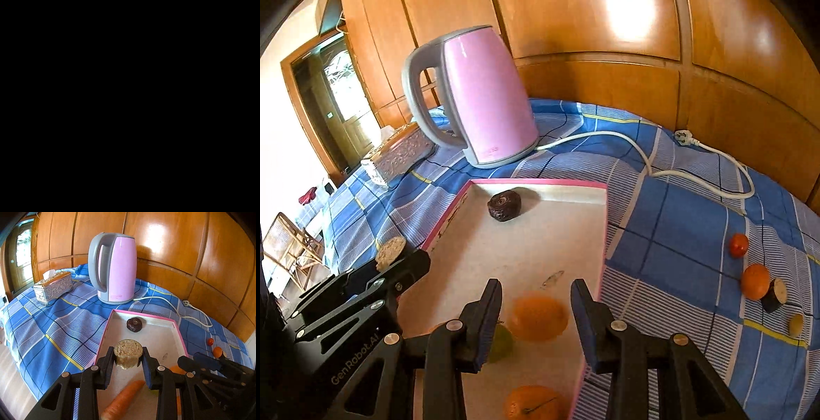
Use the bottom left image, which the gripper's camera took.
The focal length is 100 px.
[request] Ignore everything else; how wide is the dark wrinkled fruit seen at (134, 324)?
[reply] From the image, the width of the dark wrinkled fruit seen at (134, 324) is estimated at 4.1 centimeters.
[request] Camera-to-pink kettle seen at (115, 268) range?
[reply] In camera coordinates, the pink kettle seen at (115, 268) has a depth of 25.1 centimeters.
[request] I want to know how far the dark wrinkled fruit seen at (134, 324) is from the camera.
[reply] By my estimate, the dark wrinkled fruit seen at (134, 324) is 24.2 centimeters from the camera.
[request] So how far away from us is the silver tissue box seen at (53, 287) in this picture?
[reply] The silver tissue box seen at (53, 287) appears at a camera distance of 28.3 centimeters.
